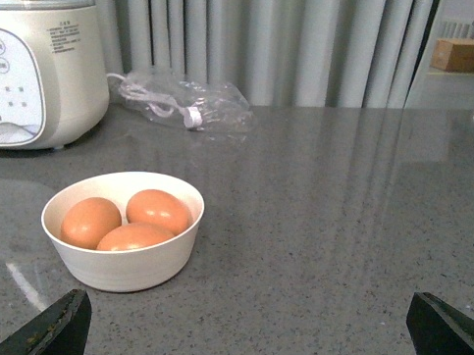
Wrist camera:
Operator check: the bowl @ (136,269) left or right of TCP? I'm going with left.
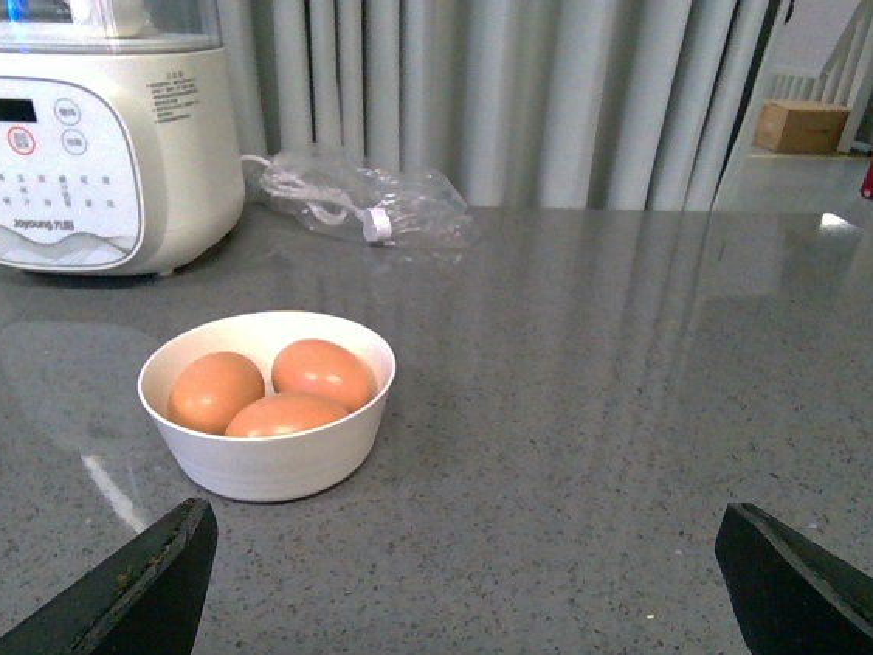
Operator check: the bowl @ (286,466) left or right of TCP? I'm going with left.
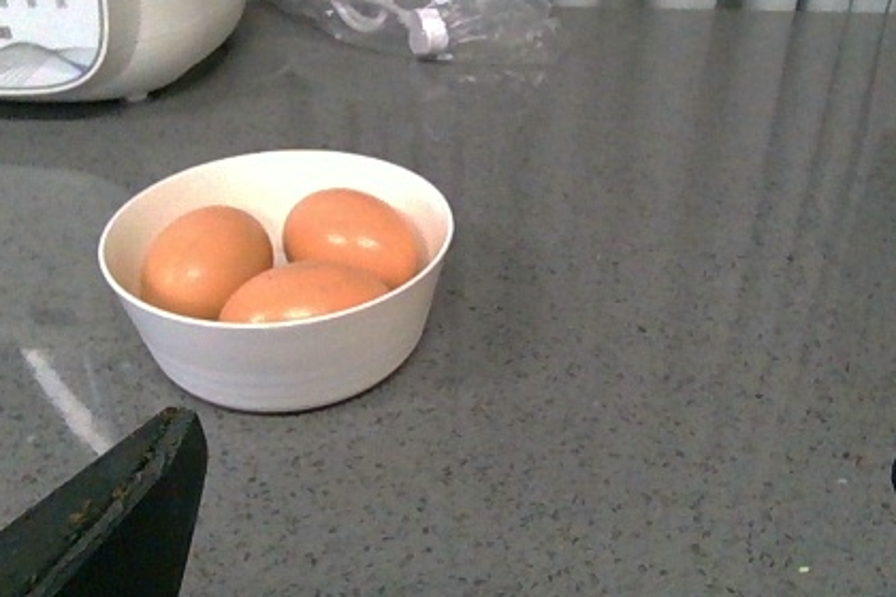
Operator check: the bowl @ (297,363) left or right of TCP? I'm going with left.
